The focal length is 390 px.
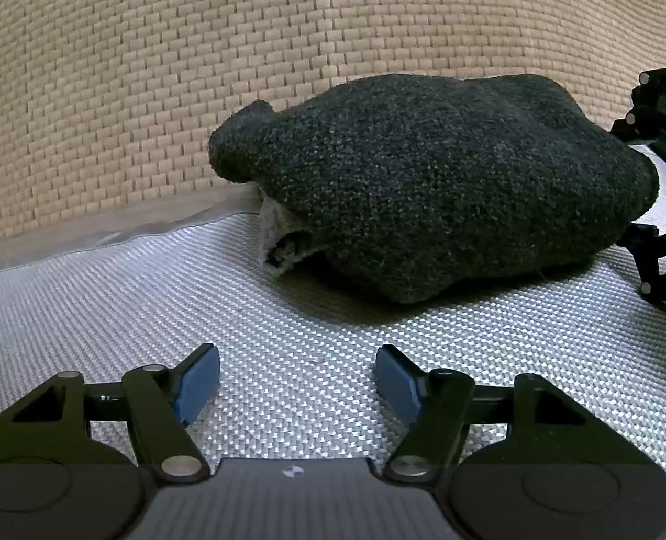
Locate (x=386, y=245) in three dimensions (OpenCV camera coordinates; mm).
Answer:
(22, -10, 157)

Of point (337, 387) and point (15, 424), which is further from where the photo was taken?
point (337, 387)

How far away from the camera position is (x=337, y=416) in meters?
0.137

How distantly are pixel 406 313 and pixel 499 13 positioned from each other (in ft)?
1.189

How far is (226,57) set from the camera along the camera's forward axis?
0.317 m

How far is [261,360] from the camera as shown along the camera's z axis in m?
0.166

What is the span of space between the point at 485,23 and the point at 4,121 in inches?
21.26

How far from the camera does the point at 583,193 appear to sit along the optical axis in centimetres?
15.8

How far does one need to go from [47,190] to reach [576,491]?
46.1cm

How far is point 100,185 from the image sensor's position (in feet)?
1.111

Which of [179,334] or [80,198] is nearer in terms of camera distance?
[179,334]

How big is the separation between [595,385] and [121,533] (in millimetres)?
165

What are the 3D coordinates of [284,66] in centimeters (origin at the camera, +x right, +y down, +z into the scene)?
(-4.3, -19.1, 32.6)

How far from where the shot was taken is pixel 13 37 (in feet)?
0.842

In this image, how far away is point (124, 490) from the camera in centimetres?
5.2

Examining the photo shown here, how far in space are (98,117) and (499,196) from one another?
0.367m

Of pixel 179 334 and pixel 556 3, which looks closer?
pixel 179 334

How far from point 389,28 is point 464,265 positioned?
0.923ft

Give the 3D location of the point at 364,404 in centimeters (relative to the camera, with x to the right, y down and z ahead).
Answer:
(1.3, 5.1, 14.0)

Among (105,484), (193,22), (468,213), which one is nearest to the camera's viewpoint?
(105,484)

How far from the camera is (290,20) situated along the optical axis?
1.019 ft

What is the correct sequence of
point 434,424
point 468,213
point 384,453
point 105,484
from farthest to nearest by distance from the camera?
point 468,213 > point 384,453 > point 434,424 > point 105,484

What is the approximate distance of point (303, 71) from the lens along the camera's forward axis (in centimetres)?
33.0
